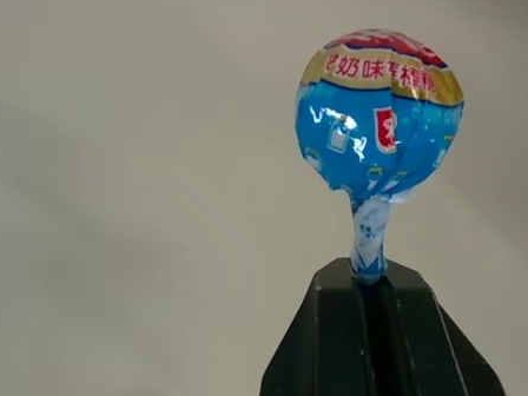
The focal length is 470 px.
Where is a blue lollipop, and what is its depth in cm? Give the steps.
Position in the image: (380, 113)
Edge pixels: (296, 113), (424, 180)
Apparent size = √((424 − 296)² + (180 − 113)²) = 144 px
Real size ≈ 2.7 cm
Distance from the camera = focal length × real size / apparent size = 470 × 2.7 / 144 = 8.8 cm
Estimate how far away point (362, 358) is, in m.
0.065
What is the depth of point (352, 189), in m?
0.082
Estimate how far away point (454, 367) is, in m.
0.065
